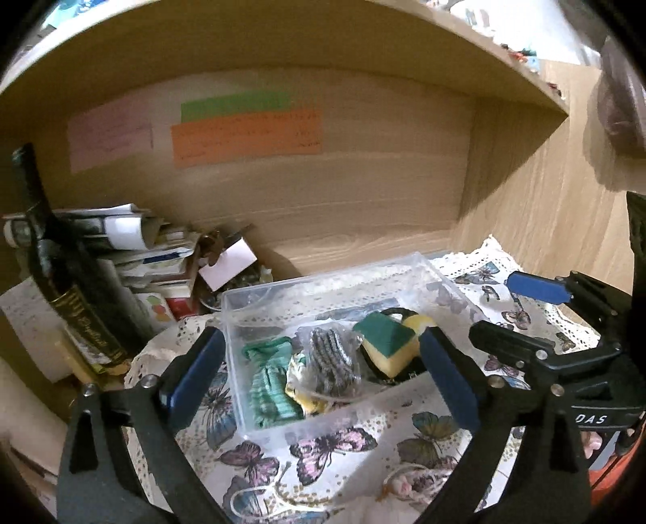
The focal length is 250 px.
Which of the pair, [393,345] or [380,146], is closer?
[393,345]

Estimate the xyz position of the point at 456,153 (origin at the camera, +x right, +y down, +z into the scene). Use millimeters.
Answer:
(264, -212, 406)

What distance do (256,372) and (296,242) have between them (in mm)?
232

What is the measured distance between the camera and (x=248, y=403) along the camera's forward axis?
0.172 m

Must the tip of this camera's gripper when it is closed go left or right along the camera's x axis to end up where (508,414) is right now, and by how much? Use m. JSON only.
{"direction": "right", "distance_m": 0.056}

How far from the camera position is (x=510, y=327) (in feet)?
0.935

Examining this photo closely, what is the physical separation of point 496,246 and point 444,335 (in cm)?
40.7

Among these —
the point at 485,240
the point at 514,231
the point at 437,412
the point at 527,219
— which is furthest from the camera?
the point at 485,240

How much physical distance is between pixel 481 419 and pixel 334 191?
359 millimetres

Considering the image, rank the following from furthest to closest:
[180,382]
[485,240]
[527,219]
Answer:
[485,240] > [527,219] > [180,382]

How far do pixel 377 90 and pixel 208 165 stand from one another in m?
0.269

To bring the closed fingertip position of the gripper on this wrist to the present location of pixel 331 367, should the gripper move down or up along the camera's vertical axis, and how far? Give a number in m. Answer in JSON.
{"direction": "down", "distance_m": 0.053}

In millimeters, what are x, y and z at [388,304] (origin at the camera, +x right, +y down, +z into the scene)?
(95, 64, 349)

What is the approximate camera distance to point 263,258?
388 millimetres

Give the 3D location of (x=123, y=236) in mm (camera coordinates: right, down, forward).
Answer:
(-193, -24, 183)

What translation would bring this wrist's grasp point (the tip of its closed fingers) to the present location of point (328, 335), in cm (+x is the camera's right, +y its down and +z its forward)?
(0.6, 3.5, 9.3)

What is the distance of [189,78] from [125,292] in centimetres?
26.9

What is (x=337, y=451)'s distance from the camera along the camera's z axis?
177mm

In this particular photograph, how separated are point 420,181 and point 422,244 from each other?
0.141m

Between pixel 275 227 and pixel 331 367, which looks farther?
pixel 275 227

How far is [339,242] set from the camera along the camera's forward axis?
16.74 inches

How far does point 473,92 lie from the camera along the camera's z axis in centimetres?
30.1

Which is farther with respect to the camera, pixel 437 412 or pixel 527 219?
pixel 527 219

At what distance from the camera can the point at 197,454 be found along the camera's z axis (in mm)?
157

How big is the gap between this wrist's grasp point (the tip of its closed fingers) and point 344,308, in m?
0.215

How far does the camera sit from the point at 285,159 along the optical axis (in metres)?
0.323

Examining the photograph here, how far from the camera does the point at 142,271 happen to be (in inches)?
8.13
